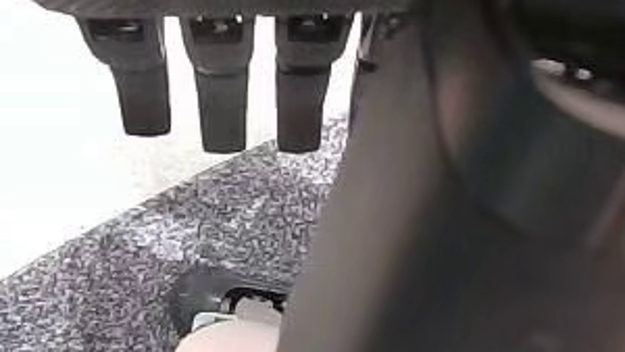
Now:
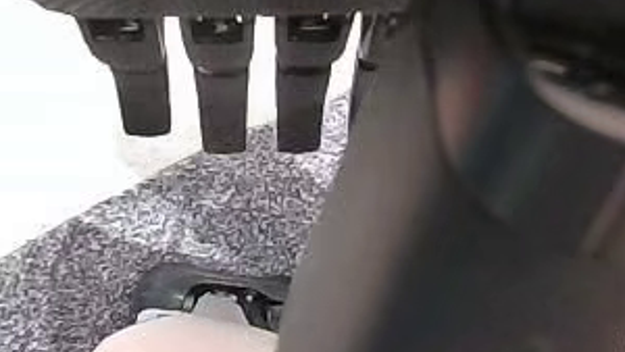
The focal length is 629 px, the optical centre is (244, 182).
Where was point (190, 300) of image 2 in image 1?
[227, 304]
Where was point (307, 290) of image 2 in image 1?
on the gripper
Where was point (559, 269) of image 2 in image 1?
on the gripper
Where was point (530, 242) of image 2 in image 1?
on the gripper
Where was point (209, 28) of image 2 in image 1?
on the gripper
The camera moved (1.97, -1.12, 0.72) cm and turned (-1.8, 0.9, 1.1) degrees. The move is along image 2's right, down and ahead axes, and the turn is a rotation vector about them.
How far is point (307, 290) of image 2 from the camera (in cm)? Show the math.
Match in image 1: it moves with the camera, so can't triangulate
Estimated depth ≈ 8.8 cm
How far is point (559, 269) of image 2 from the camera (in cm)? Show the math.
Match in image 1: it moves with the camera, so can't triangulate
Estimated depth ≈ 6.1 cm
